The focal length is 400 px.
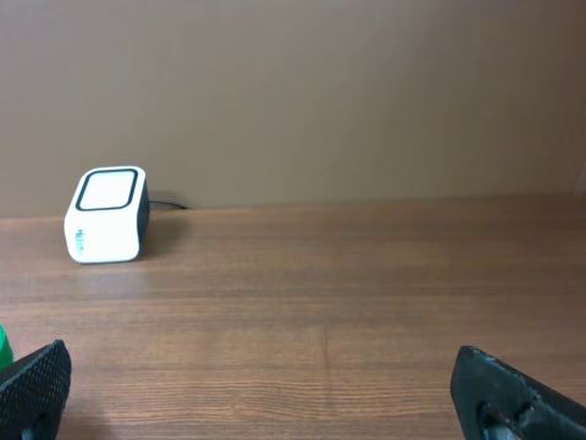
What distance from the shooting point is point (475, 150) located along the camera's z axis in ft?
2.077

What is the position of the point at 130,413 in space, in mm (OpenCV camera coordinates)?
(-125, 148, 292)

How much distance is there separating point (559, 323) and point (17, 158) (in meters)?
0.717

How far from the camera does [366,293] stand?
0.432 m

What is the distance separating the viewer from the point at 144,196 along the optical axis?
52.2cm

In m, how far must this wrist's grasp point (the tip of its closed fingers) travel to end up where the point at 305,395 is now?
0.242

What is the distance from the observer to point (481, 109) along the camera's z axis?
0.606m

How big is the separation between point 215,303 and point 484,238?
1.185 feet

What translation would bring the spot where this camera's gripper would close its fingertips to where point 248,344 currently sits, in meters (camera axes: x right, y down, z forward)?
(-0.033, 0.079, 0.267)

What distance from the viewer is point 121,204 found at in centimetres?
48.7

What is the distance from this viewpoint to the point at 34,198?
59.6 cm

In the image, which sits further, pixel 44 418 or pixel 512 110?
pixel 512 110

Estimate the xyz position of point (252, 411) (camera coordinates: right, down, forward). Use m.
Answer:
(-0.031, 0.145, 0.297)

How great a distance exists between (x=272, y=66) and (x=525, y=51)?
35.4 centimetres

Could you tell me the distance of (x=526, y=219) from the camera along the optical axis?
1.948ft

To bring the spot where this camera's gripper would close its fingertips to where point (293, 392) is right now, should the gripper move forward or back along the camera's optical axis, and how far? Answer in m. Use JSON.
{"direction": "forward", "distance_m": 0.219}

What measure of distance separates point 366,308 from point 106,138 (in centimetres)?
44.0

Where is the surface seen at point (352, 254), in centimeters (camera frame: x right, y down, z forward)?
(7.3, 4.4, 50.3)

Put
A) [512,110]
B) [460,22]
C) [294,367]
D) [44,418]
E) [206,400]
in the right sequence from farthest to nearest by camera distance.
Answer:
[512,110] → [460,22] → [294,367] → [206,400] → [44,418]

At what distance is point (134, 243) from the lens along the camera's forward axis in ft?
1.569

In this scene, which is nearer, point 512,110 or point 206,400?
point 206,400

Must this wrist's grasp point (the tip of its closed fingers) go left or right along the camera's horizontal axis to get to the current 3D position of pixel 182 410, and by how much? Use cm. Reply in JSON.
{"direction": "left", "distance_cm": 7.7}

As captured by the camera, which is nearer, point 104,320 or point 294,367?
point 294,367

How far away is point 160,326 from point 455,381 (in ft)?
1.102

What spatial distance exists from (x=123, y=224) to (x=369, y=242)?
31.3cm

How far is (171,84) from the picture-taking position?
545 mm

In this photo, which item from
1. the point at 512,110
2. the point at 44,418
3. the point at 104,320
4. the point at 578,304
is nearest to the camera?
the point at 44,418
